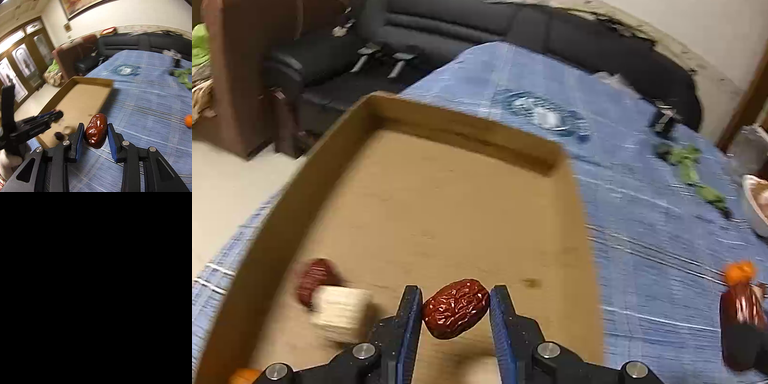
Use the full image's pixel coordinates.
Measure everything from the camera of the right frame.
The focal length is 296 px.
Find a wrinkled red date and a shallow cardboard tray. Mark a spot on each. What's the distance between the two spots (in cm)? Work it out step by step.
Wrinkled red date: pixel (456, 309), depth ≈ 11.3 cm
Shallow cardboard tray: pixel (458, 125), depth ≈ 27.5 cm
Difference in the image plane ≈ 12.5 cm
Depth difference = 27.5 - 11.3 = 16.2 cm
Total distance = sqrt(difference in the image plane^2 + depth difference^2) = sqrt(12.5^2 + 16.2^2) = 20.5 cm
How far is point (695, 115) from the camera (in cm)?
104.6
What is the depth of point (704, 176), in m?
0.428
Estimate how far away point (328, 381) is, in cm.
6.4
